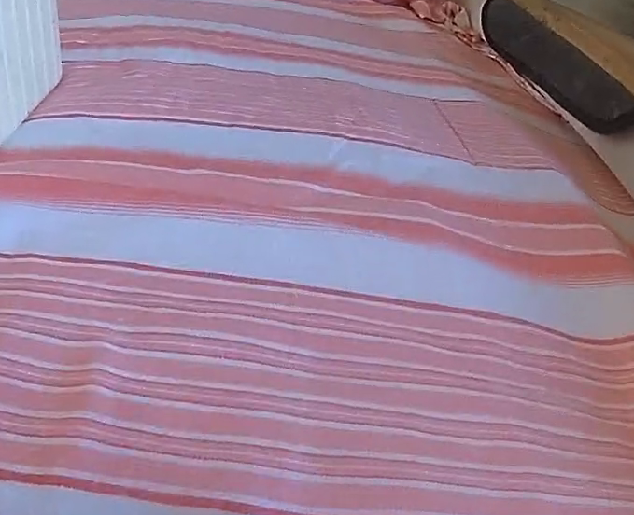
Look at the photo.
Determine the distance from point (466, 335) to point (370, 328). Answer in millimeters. 34
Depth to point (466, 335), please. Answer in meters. 0.185
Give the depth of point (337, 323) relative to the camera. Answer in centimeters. 17.7
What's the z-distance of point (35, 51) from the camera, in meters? 0.250
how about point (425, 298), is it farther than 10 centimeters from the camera yep
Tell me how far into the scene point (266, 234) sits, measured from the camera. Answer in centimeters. 20.4
